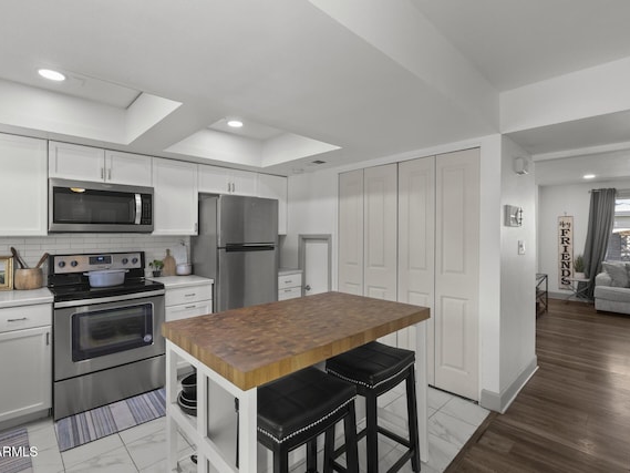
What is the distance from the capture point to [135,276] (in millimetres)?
3411

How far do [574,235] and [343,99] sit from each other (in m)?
7.51

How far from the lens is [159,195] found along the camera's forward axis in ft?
10.8

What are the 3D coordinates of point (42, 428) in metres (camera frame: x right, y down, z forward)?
(-2.00, 1.41, 2.39)

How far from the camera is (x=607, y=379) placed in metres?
3.23

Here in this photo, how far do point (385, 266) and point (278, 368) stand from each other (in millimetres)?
2403

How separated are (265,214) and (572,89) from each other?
290 centimetres

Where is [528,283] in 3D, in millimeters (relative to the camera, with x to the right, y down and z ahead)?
(2099, 456, 3223)

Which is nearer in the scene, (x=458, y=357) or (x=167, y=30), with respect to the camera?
(x=167, y=30)

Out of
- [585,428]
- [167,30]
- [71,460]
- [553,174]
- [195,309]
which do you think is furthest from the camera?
[553,174]

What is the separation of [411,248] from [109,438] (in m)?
2.86

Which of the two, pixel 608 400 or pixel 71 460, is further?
pixel 608 400

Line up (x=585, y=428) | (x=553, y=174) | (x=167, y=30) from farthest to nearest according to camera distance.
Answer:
1. (x=553, y=174)
2. (x=585, y=428)
3. (x=167, y=30)

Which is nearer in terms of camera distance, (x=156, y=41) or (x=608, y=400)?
(x=156, y=41)

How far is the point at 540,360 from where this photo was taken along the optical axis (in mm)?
3702

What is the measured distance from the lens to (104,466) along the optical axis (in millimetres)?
2006

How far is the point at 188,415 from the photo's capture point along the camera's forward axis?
5.46 ft

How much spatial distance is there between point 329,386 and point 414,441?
2.74 ft

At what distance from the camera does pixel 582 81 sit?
223cm

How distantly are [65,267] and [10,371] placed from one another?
943 millimetres

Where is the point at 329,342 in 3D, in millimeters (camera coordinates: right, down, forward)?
(61, 448, 1379)

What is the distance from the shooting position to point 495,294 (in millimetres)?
2638

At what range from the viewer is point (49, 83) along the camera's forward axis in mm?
2383
